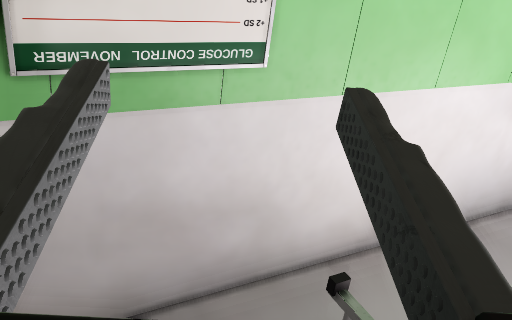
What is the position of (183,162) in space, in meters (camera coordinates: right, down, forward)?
(-0.234, 0.008, 1.523)

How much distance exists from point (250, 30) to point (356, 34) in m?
0.420

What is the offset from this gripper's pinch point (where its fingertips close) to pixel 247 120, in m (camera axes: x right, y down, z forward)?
(-0.019, -0.109, 1.401)

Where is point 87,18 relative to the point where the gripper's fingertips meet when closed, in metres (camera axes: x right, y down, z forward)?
(-0.409, -0.329, 1.003)

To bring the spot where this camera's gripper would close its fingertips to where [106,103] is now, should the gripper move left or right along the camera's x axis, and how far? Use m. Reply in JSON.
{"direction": "left", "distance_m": 0.041}

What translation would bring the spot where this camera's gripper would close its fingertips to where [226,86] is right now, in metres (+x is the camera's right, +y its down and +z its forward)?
(-0.082, -0.205, 1.295)

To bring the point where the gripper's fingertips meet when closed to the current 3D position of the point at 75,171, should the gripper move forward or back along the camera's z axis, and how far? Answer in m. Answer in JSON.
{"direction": "back", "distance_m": 0.039}

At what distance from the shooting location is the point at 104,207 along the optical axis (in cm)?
145.9

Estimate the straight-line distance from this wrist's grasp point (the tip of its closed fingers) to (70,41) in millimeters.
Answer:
1139

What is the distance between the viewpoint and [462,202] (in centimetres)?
250.2

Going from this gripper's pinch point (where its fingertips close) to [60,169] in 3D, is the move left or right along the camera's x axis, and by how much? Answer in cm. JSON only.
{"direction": "left", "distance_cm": 3.7}

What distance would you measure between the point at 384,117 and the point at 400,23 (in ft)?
5.508

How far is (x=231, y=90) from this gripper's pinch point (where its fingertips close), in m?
1.326

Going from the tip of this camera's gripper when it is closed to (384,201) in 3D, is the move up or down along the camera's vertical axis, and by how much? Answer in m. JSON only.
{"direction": "down", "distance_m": 0.033}

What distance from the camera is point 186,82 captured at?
138.9 centimetres

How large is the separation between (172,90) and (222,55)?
0.181 metres

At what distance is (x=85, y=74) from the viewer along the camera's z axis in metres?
0.144

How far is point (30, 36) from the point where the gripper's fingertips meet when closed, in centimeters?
113.0

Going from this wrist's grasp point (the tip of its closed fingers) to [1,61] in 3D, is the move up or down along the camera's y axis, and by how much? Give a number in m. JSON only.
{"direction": "up", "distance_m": 0.213}

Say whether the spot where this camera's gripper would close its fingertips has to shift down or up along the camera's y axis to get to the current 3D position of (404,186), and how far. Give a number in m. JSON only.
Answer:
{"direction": "down", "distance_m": 0.029}
